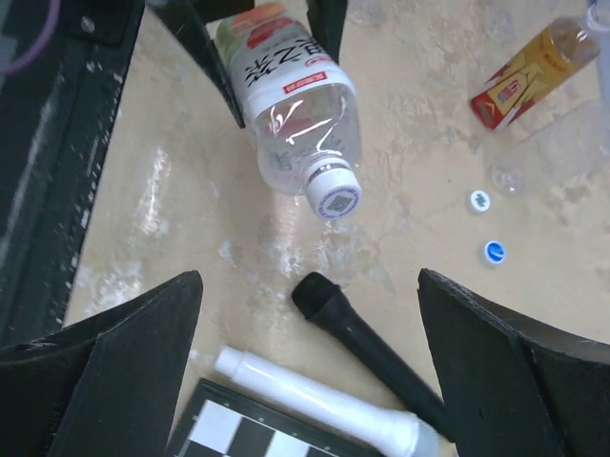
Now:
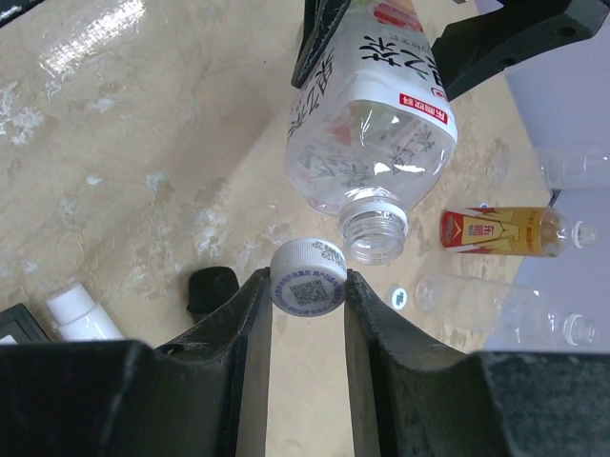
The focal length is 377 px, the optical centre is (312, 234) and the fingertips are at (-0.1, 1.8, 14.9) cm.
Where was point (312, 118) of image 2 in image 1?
[258, 141]
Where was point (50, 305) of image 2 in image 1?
[217, 368]
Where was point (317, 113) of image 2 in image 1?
[257, 136]
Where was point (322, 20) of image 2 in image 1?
[218, 81]
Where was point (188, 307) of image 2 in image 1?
[306, 318]
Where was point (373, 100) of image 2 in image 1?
[266, 108]
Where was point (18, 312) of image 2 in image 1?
[205, 384]
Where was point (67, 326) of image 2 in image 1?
[234, 375]
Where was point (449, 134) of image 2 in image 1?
[332, 83]
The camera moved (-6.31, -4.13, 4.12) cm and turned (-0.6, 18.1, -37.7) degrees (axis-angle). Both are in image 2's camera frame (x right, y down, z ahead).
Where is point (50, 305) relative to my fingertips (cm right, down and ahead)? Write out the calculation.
Match in image 1: (217, 368)
Lens distortion: small
Without the rotation = (217, 368) rotated by (0.6, -18.1, 37.7) degrees = (6, 244)
Disparity in y = 244 - 305 = -61 px
Pixels from centre = 244 - 234 = 10 px
Depth = (focal length * move down - pixels from centre * move ahead) / disparity = (377 * (-4.13) - 10 * 4.12) / (-61) = (-1557.01 - 41.2) / (-61) = -1598.21 / (-61) = 26.2 cm
Right of the camera ≈ -18.5 cm
Down from the camera ≈ 5.0 cm
Offset = (right, down, depth) - fingertips = (-18.5, 5.0, 26.2) - (-0.1, 1.8, 14.9) = (-18.4, 3.2, 11.3) cm
Between the fingers? no
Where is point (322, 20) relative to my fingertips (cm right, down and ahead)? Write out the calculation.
Match in image 1: (218, 81)
Lens distortion: small
Without the rotation = (218, 81) rotated by (0.6, -18.1, 37.7) degrees = (219, -5)
Disparity in x = 219 - 322 = -103 px
Pixels from centre = 219 - 312 = -93 px
Depth = (focal length * move right - pixels from centre * move ahead) / disparity = (377 * (-6.31) - (-93) * 4.12) / (-103) = (-2378.87 - (-383.16)) / (-103) = -1995.71 / (-103) = 19.4 cm
Right of the camera ≈ 0.5 cm
Down from the camera ≈ -11.2 cm
Offset = (right, down, depth) - fingertips = (0.5, -11.2, 19.4) - (-0.1, 1.8, 14.9) = (0.6, -13.0, 4.5) cm
Between the fingers? no
